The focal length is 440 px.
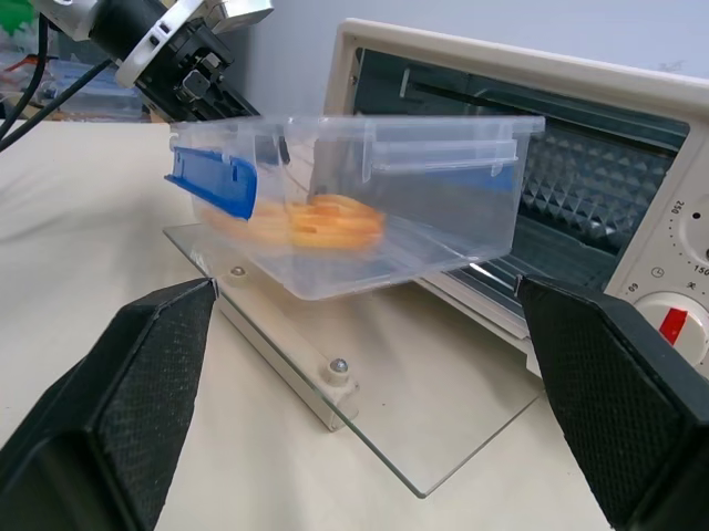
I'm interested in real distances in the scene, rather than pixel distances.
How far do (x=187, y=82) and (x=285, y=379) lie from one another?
19.9cm

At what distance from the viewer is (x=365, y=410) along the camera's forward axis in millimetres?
242

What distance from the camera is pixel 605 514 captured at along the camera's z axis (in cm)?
6.9

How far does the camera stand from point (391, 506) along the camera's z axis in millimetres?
195

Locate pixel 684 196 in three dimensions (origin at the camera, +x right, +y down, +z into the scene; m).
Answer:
(0.168, -0.034, 0.216)

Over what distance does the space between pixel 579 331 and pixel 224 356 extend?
0.746 ft

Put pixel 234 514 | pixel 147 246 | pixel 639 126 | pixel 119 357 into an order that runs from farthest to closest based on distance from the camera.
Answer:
1. pixel 147 246
2. pixel 639 126
3. pixel 234 514
4. pixel 119 357

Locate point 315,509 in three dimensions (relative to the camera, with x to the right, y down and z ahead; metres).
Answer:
(-0.015, 0.107, 0.190)

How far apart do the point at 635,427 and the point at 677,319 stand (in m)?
0.199

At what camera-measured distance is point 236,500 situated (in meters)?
0.189

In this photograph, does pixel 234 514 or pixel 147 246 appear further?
pixel 147 246

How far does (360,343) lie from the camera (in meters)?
0.295

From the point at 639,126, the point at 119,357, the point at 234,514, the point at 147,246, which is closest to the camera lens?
the point at 119,357

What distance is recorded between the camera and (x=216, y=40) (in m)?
0.287

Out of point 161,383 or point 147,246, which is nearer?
point 161,383

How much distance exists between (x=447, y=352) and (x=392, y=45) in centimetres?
22.0

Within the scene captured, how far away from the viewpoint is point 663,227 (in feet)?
0.741

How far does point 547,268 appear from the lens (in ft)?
1.215

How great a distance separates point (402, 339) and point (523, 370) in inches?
3.26

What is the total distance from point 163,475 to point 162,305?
0.028 m

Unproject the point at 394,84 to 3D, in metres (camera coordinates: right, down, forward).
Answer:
(0.041, -0.159, 0.385)

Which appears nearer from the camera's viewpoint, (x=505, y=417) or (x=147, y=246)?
(x=505, y=417)

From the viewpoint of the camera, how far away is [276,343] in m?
0.248
